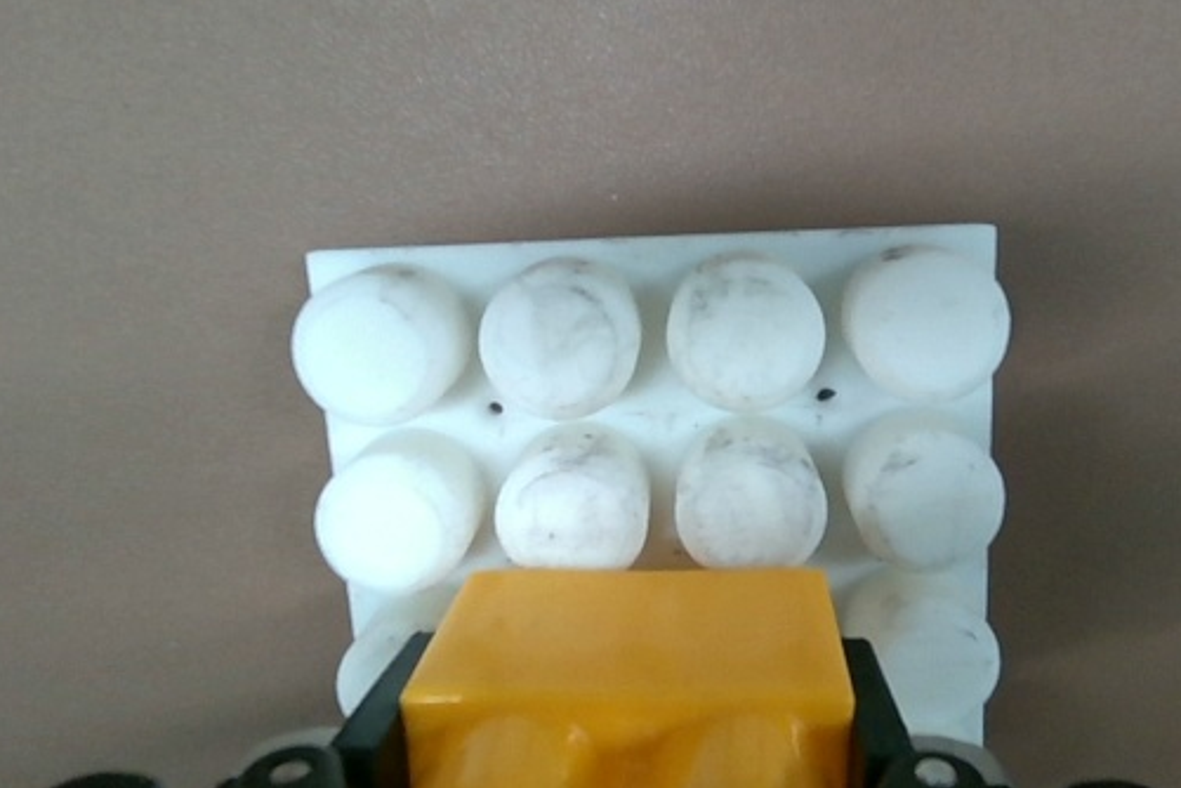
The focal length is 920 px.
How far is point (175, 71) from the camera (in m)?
0.169
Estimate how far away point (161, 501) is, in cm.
18.5
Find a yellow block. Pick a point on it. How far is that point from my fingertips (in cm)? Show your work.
Where the fingertips would meet: at (640, 676), depth ≈ 16.4 cm
Yellow block: at (621, 727), depth ≈ 12.4 cm
Ahead = object depth - fingertip depth = 12.4 - 16.4 = -4.0 cm
Right of the fingertips ≈ 0.0 cm
Down from the fingertips ≈ -0.8 cm
Total distance = √(ahead² + right² + down²) = √((-4.0)² + 0.0² + (-0.8)²) = 4.1 cm
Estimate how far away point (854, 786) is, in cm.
12.3
